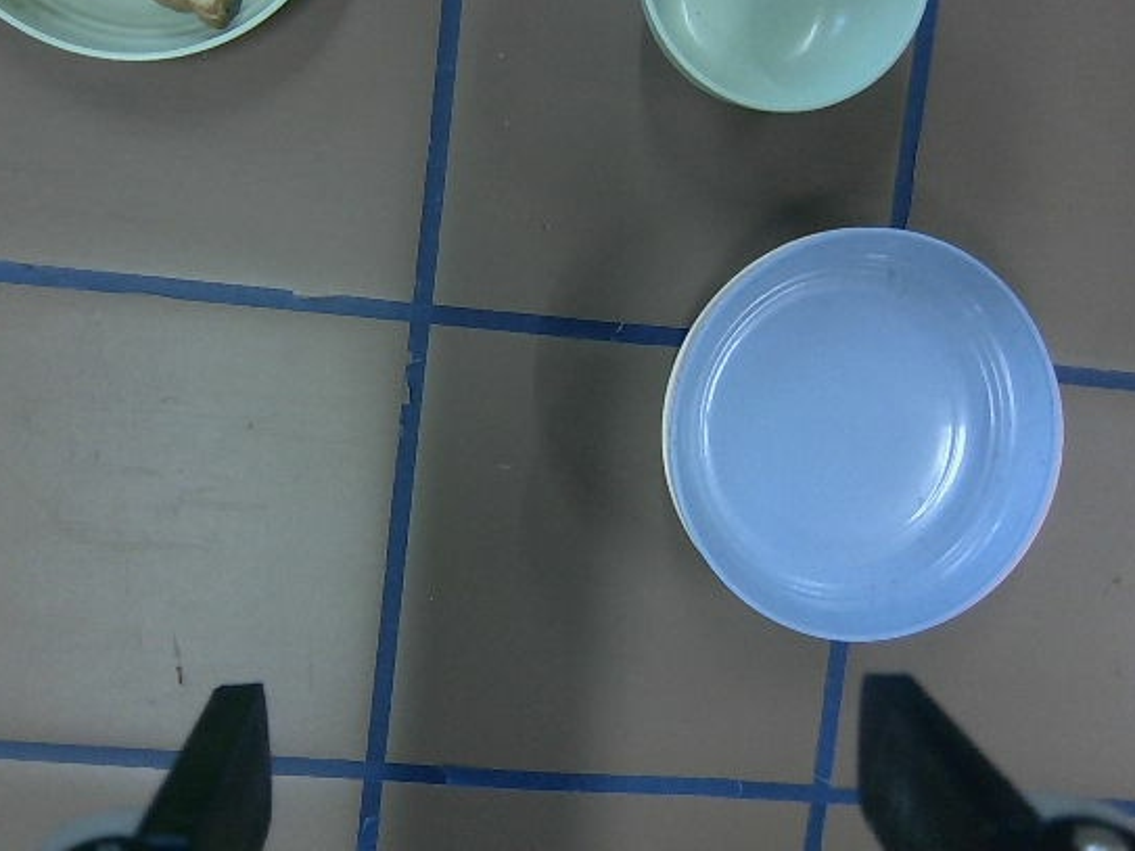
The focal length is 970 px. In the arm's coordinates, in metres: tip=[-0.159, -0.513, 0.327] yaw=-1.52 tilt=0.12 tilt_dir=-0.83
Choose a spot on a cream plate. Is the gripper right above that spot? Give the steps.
Cream plate: pixel (107, 24)
Where the gripper would land: (451, 441)
Error right in the picture ≈ -0.160 m
Error up in the picture ≈ 0.205 m
Picture right, in the arm's axes = (cos(yaw), sin(yaw)) = (cos(-1.52), sin(-1.52)) = (0.051, -0.999)
Picture up, in the arm's axes = (-sin(yaw), cos(yaw)) = (0.999, 0.051)
Move = error right * picture right + error up * picture up = -0.160 * (0.051, -0.999) + 0.205 * (0.999, 0.051) = (0.197, 0.170) m
Target = tip + move = (-0.159, -0.513) + (0.197, 0.170) = (0.038, -0.343) m
Length of the move = sqrt(0.197^2 + 0.170^2) = 0.260 m
Lined up (within 0.02 m)? 0.260 >= 0.02, so no
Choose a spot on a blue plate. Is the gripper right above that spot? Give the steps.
Blue plate: pixel (864, 406)
Where the gripper would land: (451, 441)
Error right in the picture ≈ 0.216 m
Error up in the picture ≈ 0.014 m
Picture right, in the arm's axes = (cos(yaw), sin(yaw)) = (cos(-1.52), sin(-1.52)) = (0.051, -0.999)
Picture up, in the arm's axes = (-sin(yaw), cos(yaw)) = (0.999, 0.051)
Move = error right * picture right + error up * picture up = 0.216 * (0.051, -0.999) + 0.014 * (0.999, 0.051) = (0.025, -0.215) m
Target = tip + move = (-0.159, -0.513) + (0.025, -0.215) = (-0.134, -0.728) m
Length of the move = sqrt(0.025^2 + (-0.215)^2) = 0.216 m
Lined up (within 0.02 m)? 0.216 >= 0.02, so no
